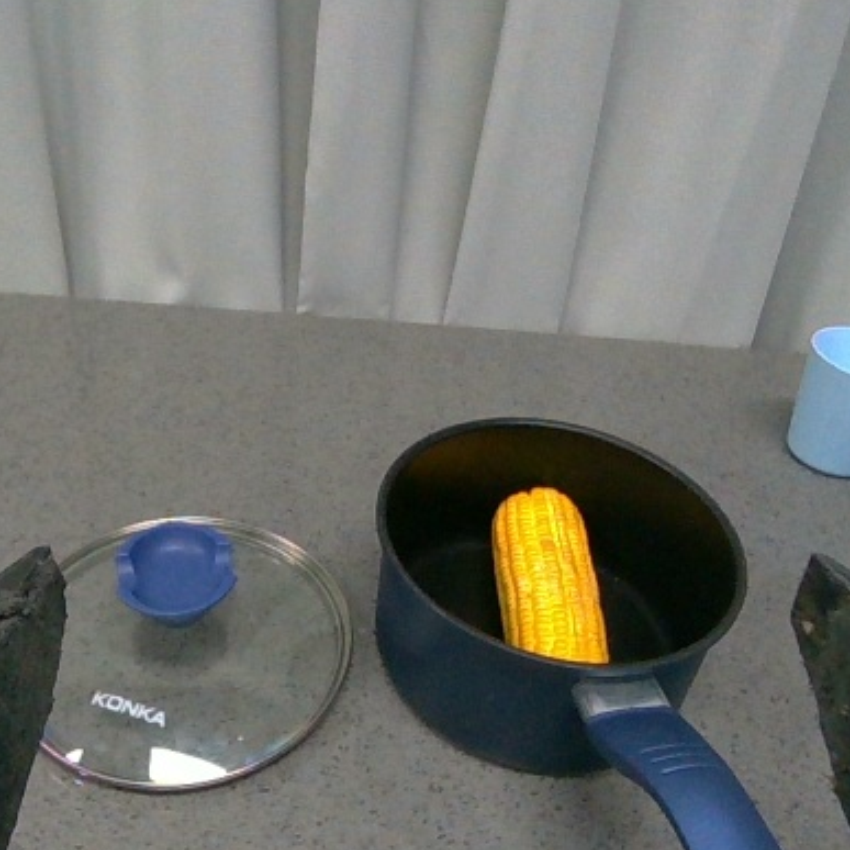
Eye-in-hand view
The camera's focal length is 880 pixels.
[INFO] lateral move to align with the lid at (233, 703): Left: 60 mm
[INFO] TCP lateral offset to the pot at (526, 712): Right: 66 mm
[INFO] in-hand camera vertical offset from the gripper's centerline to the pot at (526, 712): Down: 217 mm
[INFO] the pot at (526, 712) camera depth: 360 mm
